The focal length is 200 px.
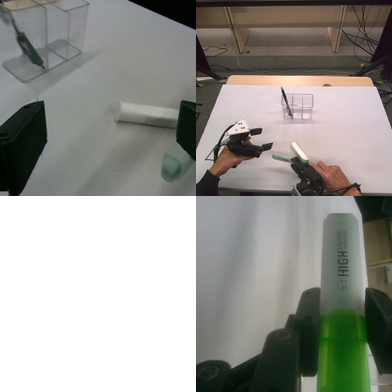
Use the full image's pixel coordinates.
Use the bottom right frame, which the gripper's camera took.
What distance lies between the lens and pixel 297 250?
213 millimetres

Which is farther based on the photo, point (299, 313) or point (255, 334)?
point (255, 334)

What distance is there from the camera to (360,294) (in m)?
0.084

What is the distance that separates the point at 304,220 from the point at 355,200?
1.316 feet

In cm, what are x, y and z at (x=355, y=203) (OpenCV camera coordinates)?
(17.2, -25.4, 52.2)

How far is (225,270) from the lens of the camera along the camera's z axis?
0.433 feet

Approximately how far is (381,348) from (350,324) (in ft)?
0.050

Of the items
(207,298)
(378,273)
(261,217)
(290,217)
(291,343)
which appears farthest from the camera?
(378,273)

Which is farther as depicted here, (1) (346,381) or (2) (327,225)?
(2) (327,225)

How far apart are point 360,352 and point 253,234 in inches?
4.88

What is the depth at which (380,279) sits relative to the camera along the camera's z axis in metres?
1.577

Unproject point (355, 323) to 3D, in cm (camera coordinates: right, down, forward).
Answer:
(2.5, 1.2, 7.8)

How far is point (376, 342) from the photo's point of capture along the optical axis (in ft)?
0.241

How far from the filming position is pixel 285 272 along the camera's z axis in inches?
7.43

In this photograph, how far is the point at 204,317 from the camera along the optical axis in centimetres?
11.6

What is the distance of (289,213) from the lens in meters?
0.209

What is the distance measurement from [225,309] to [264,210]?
0.096 meters

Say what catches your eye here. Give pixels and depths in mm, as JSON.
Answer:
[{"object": "green highlighter", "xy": [342, 317], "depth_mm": 79}]
